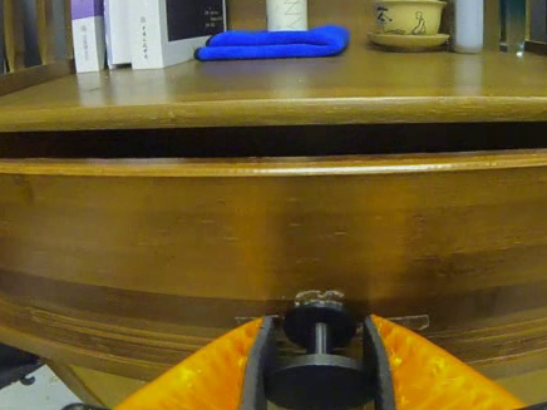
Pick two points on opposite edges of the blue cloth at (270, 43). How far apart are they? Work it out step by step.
Actual span ≈ 14.4 cm
Edge pixels: (199, 48), (348, 39)
Span in pixels = sqrt((348 - 199)^2 + (48 - 39)^2) = 149 px
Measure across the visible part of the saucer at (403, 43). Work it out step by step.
Actual span ≈ 7.5 cm
Edge pixels: (371, 41), (444, 43)
Span in pixels = sqrt((444 - 371)^2 + (43 - 41)^2) = 73 px
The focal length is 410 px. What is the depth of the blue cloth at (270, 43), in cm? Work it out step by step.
Distance from the camera = focal length * actual span / span in pixels = 410 * 14.4 / 149 = 39.6 cm
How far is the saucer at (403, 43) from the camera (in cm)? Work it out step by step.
Distance from the camera = focal length * actual span / span in pixels = 410 * 7.5 / 73 = 42.1 cm
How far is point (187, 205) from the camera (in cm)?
12.1
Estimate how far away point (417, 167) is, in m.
0.114
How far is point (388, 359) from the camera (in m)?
0.101
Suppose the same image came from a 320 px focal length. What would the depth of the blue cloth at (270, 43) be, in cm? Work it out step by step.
Distance from the camera = focal length * actual span / span in pixels = 320 * 14.4 / 149 = 30.9 cm
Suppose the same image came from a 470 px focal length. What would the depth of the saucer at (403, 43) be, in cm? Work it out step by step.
Distance from the camera = focal length * actual span / span in pixels = 470 * 7.5 / 73 = 48.3 cm
